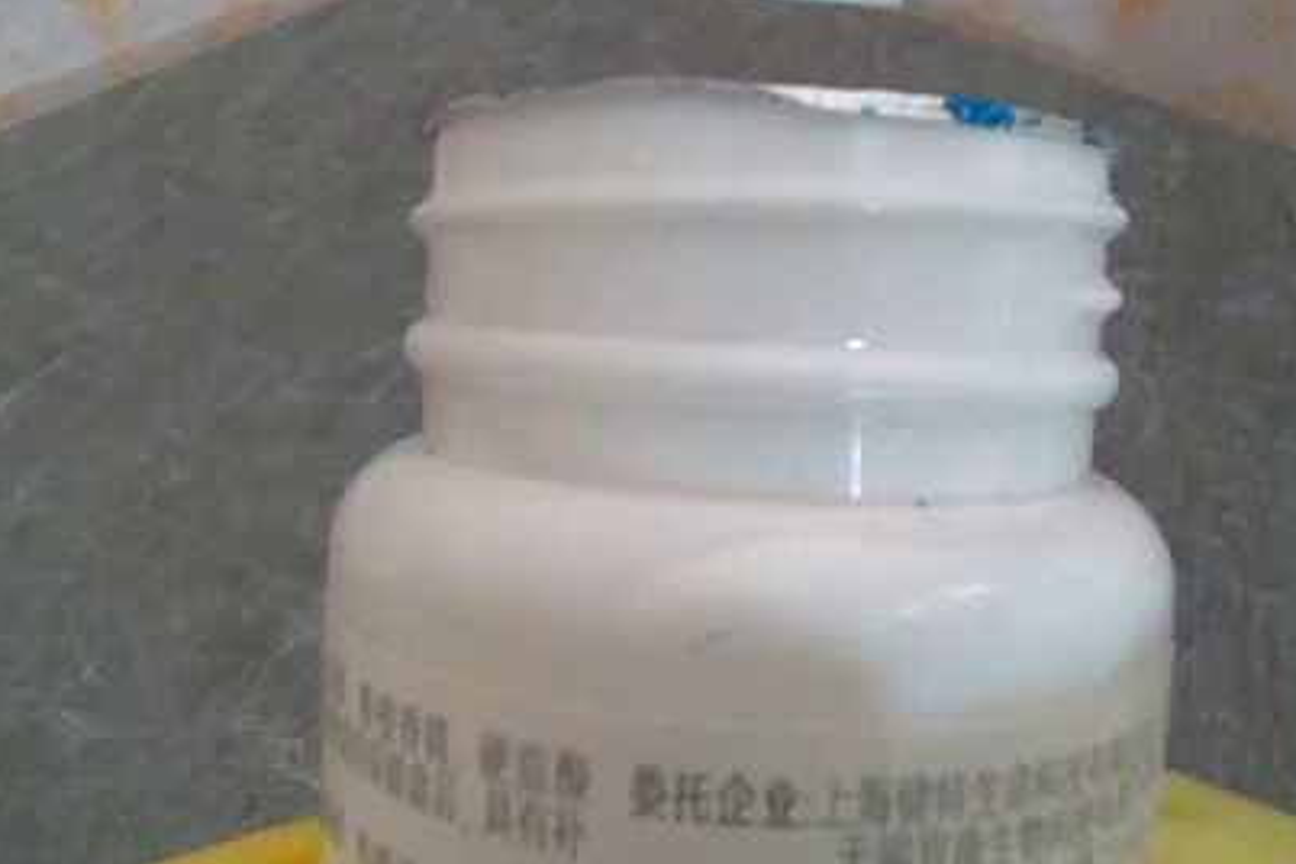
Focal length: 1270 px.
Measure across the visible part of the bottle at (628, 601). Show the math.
Real size ≈ 4.3 cm
Edges: (327, 601), (1175, 601)
Size in the image = 1175 - 327 = 848 px
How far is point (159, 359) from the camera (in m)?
0.414
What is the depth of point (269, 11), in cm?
63.6
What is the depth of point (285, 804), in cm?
29.6
